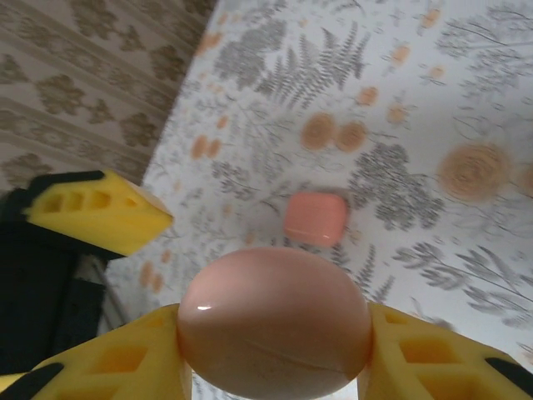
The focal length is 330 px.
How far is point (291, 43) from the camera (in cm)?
39.5
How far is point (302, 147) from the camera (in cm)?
33.0
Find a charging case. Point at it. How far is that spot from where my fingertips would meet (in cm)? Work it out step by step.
Where the fingertips would meet: at (273, 323), depth ≈ 9.3 cm
Charging case: at (315, 218), depth ≈ 26.8 cm
Ahead = object depth − fingertip depth = 26.8 − 9.3 = 17.5 cm
Right of the fingertips ≈ 3.7 cm
Down from the fingertips ≈ -2.0 cm
Total distance = √(ahead² + right² + down²) = √(17.5² + 3.7² + (-2.0)²) = 18.0 cm
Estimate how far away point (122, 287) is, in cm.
52.3
